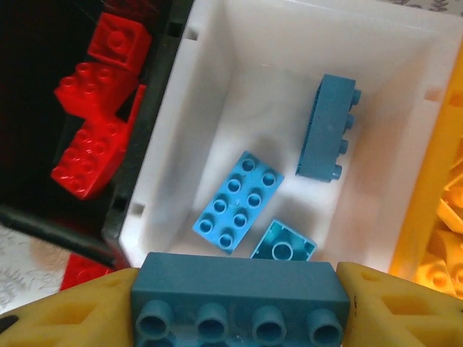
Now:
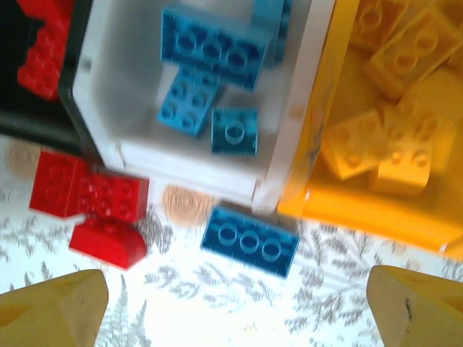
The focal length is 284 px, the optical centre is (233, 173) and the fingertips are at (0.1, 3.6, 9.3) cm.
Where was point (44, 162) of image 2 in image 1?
[74, 265]
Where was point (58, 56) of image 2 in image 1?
[97, 155]
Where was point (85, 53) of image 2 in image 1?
[136, 198]
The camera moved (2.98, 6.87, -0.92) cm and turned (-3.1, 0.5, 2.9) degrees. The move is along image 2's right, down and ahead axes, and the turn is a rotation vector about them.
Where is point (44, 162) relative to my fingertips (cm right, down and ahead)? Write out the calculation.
Same point in image 1: (74, 265)
Lens distortion: small
Without the rotation = (74, 265) rotated by (3.1, -0.5, -2.9) degrees = (78, 257)
Disparity in y = 257 - 162 = 95 px
Pixels from centre = 257 - 173 = 84 px
Depth = (focal length * move down - pixels from centre * move ahead) / disparity = (284 * 6.87 - 84 * (-0.92)) / 95 = (1951.08 - (-77.28)) / 95 = 2028.36 / 95 = 21.4 cm
Right of the camera ~ -14.5 cm
Down from the camera ~ -0.8 cm
From the fingertips = (right, down, depth) - fingertips = (-14.5, -0.8, 21.4) - (0.1, 3.6, 9.3) = (-14.6, -4.4, 12.1) cm
Between the fingers? no
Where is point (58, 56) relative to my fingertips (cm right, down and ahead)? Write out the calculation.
Same point in image 1: (97, 155)
Lens distortion: small
Without the rotation = (97, 155) rotated by (3.1, -0.5, -2.9) degrees = (92, 146)
Disparity in y = 146 - 56 = 90 px
Pixels from centre = 146 - 173 = -27 px
Depth = (focal length * move down - pixels from centre * move ahead) / disparity = (284 * 6.87 - (-27) * (-0.92)) / 90 = (1951.08 - 24.84) / 90 = 1926.24 / 90 = 21.4 cm
Right of the camera ~ -13.4 cm
Down from the camera ~ -9.0 cm
From the fingertips = (right, down, depth) - fingertips = (-13.4, -9.0, 21.4) - (0.1, 3.6, 9.3) = (-13.5, -12.6, 12.1) cm
Between the fingers? no
